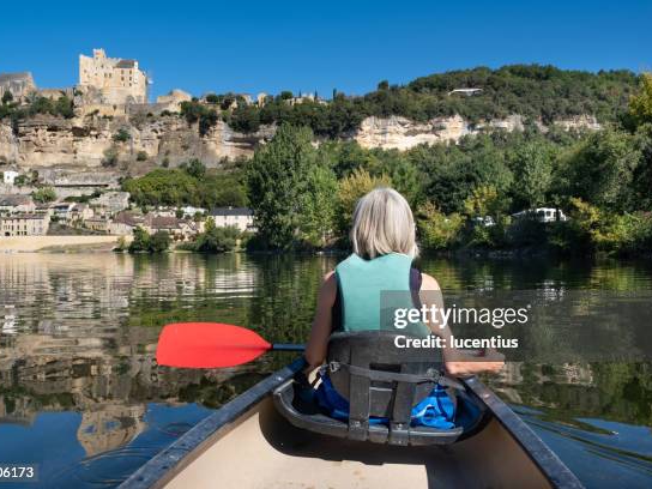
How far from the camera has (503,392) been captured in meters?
5.32

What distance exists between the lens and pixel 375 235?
2.78m

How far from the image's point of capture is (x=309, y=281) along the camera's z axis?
59.2 feet

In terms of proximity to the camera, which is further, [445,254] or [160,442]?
[445,254]

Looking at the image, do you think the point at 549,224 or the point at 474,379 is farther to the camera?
the point at 549,224

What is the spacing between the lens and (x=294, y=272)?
2237 cm

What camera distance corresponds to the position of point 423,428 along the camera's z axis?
2790 mm

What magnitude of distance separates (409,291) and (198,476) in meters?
1.17

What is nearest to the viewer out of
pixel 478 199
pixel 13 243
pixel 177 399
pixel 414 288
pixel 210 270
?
pixel 414 288

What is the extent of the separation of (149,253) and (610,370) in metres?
54.0

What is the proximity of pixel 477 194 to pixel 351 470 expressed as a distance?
3770 cm

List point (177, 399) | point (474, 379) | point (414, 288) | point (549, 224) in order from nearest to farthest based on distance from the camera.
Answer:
1. point (414, 288)
2. point (474, 379)
3. point (177, 399)
4. point (549, 224)

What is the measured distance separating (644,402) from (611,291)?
890 centimetres

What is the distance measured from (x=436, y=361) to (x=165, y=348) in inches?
97.4

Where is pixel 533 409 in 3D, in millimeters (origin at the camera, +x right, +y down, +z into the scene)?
(1611, 1277, 4786)

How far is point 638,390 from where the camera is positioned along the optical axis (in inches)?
213

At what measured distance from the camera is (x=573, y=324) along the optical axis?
9.10 m

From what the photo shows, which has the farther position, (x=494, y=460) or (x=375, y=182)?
(x=375, y=182)

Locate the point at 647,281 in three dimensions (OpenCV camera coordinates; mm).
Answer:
(8046, 914, 15505)

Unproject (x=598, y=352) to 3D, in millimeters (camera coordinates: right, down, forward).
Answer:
(3129, 1245, 7106)

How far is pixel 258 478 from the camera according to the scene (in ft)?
9.29

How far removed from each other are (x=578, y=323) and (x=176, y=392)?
6.36 meters

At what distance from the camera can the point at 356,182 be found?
43.9 meters
